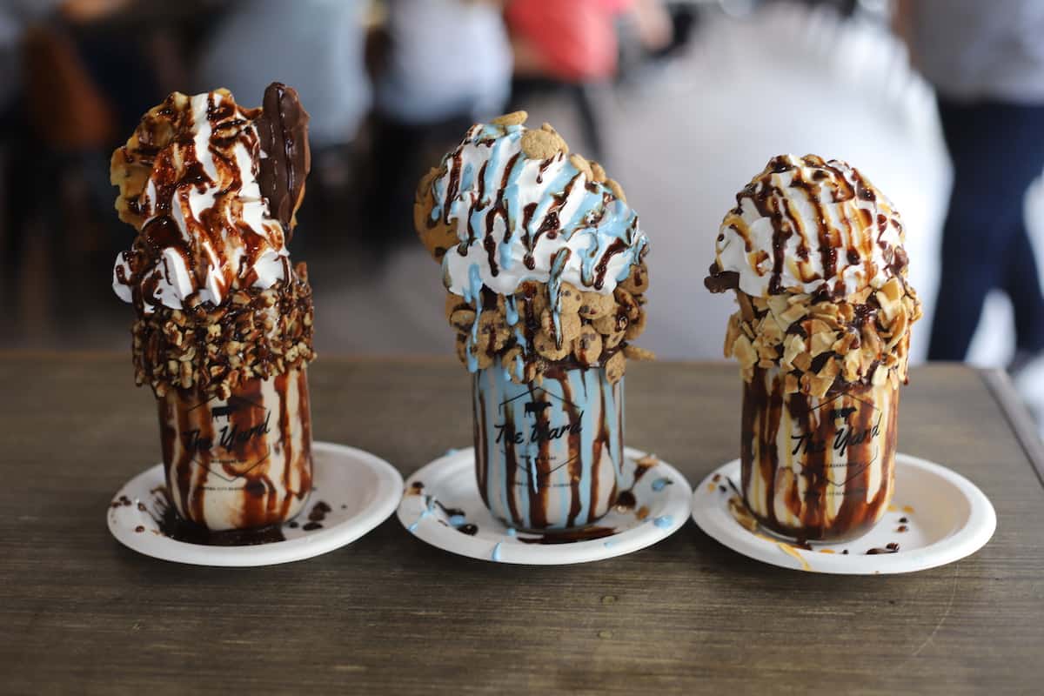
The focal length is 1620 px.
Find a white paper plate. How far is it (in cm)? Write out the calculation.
Position in the image: (913, 508)
Edge pixels: (700, 527), (995, 521)
Size in pixels = sqrt((995 - 700)^2 + (527 - 521)^2) = 295 px
Real size ≈ 16.4 cm
Depth = focal length * real size / size in pixels = 1620 * 16.4 / 295 = 90.1 cm
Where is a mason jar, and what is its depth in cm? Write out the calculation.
Position in the image: (818, 457)
Edge pixels: (745, 407), (886, 505)
Size in pixels = sqrt((886 - 745)^2 + (505 - 407)^2) = 172 px
Real size ≈ 9.3 cm
Depth = focal length * real size / size in pixels = 1620 * 9.3 / 172 = 87.6 cm
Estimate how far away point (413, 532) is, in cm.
89.8
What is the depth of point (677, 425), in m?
1.068
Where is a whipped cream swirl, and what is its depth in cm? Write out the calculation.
Position in the image: (200, 209)
Edge pixels: (190, 303), (213, 92)
Size in pixels = sqrt((213 - 190)^2 + (303 - 92)^2) = 212 px
Real size ≈ 11.3 cm
Depth = focal length * real size / size in pixels = 1620 * 11.3 / 212 = 86.3 cm
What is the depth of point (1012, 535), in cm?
90.7
